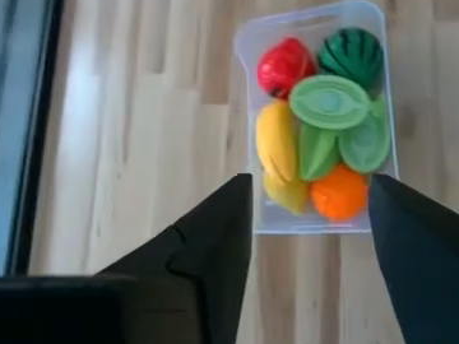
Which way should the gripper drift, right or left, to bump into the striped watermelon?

Right

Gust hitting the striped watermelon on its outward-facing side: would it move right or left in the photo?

Left

